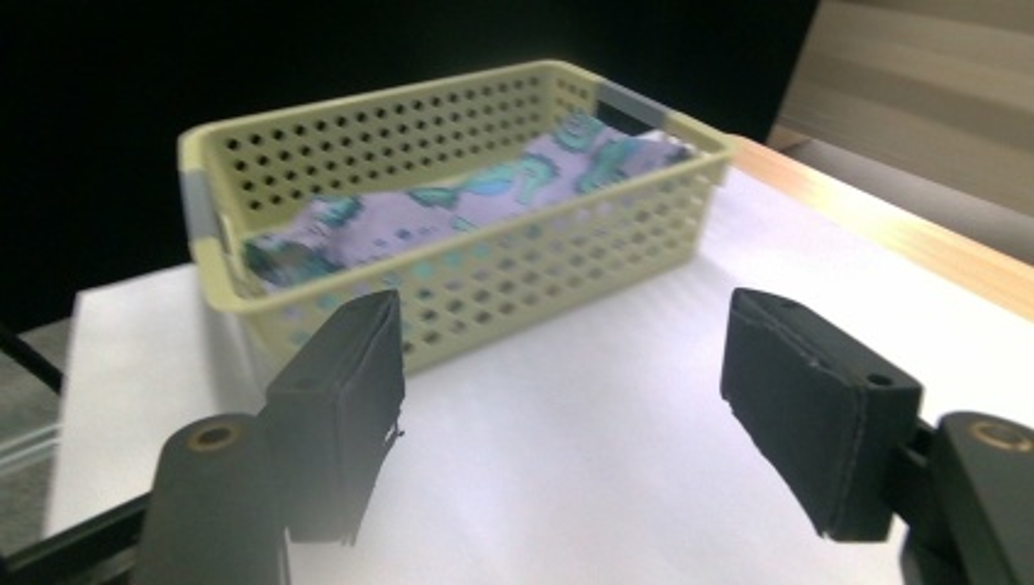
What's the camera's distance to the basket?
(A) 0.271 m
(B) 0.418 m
A
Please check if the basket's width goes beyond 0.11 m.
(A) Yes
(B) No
A
